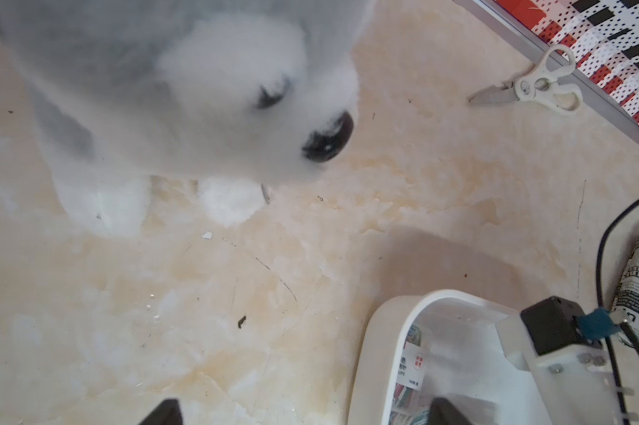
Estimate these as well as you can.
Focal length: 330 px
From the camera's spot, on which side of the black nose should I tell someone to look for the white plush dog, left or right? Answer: Left
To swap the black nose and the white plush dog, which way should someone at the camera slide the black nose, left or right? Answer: Left
